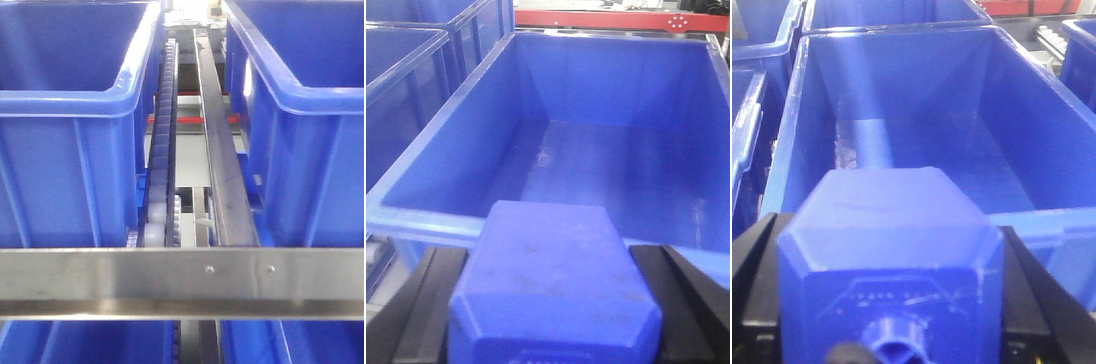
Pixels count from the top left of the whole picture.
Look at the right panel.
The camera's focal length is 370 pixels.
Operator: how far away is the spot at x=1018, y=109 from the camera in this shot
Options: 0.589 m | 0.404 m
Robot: 0.589 m
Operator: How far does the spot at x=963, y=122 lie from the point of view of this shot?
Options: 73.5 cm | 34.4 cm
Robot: 73.5 cm
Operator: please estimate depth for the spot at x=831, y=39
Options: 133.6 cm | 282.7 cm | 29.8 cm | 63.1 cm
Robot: 63.1 cm
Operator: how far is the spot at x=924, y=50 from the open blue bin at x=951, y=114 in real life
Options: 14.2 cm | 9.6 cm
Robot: 14.2 cm
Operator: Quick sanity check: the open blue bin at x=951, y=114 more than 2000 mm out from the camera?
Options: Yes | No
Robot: No
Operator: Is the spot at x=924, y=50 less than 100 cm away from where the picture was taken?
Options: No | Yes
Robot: Yes
